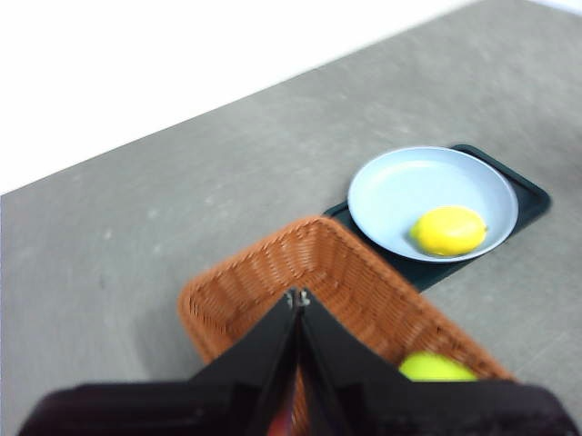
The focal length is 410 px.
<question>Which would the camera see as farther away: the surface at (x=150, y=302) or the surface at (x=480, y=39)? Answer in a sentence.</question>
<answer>Of the surface at (x=150, y=302) and the surface at (x=480, y=39), the one sitting further away is the surface at (x=480, y=39).</answer>
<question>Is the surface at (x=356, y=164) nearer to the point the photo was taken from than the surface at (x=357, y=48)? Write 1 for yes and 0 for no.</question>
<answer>1</answer>
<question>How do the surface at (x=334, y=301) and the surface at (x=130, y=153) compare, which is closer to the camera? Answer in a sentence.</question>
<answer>The nearer to the camera, of the surface at (x=334, y=301) and the surface at (x=130, y=153), is the surface at (x=334, y=301).</answer>
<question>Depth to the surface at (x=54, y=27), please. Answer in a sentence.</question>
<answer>The image puts the surface at (x=54, y=27) at a depth of 57.9 cm.</answer>
